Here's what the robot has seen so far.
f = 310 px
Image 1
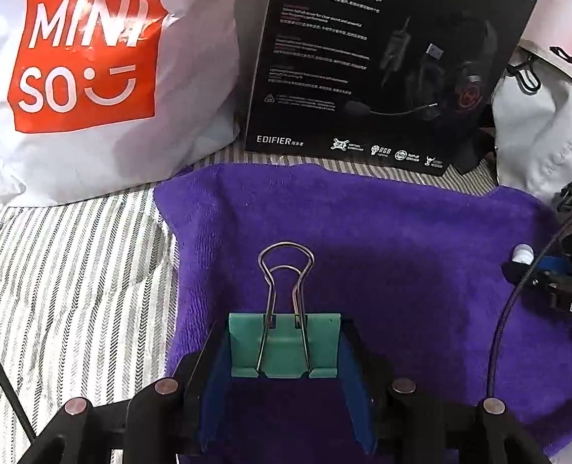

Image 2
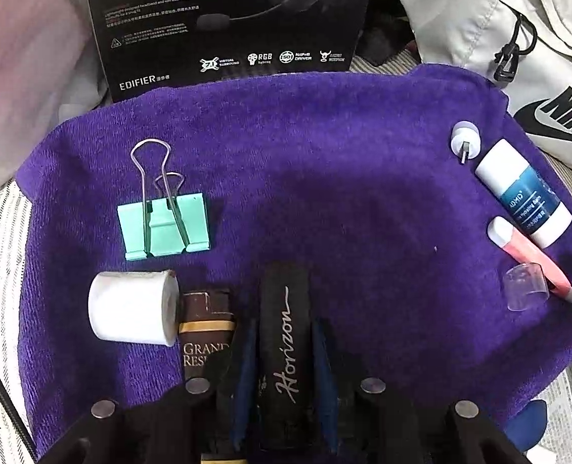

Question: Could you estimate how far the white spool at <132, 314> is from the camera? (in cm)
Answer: 10 cm

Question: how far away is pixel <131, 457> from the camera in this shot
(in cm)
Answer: 6 cm

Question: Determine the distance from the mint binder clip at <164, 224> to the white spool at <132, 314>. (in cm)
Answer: 5 cm

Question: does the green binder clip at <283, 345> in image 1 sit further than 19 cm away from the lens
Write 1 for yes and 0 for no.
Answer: 0

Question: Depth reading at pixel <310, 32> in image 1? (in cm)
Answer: 18 cm

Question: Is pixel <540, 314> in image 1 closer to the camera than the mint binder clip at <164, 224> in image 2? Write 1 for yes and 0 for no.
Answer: 0

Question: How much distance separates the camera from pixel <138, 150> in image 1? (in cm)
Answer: 17 cm

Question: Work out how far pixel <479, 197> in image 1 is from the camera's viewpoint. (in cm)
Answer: 23 cm

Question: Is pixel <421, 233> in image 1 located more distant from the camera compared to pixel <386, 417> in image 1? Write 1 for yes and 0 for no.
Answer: 1

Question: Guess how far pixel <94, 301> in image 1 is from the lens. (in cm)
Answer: 15 cm

